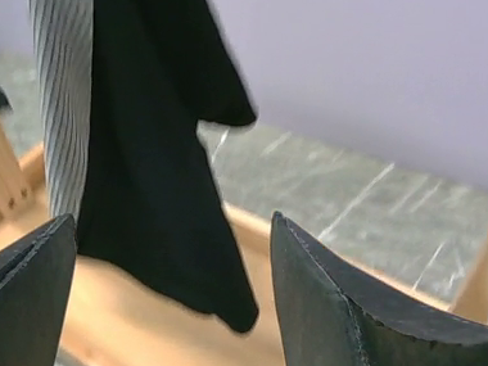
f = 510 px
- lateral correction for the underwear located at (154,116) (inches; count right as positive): -0.5
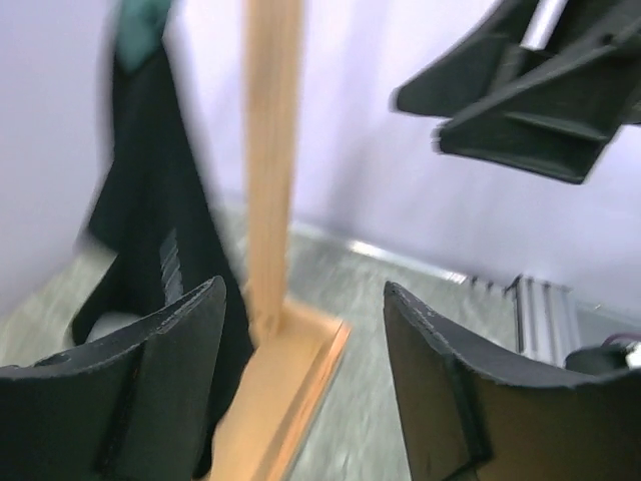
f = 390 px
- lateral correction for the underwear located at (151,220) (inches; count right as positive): -3.0
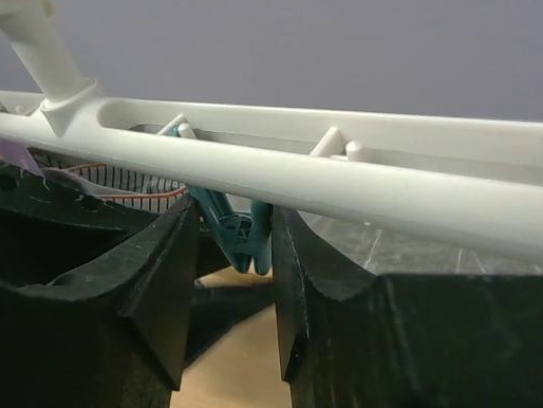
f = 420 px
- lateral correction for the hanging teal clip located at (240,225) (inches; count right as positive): 0.1
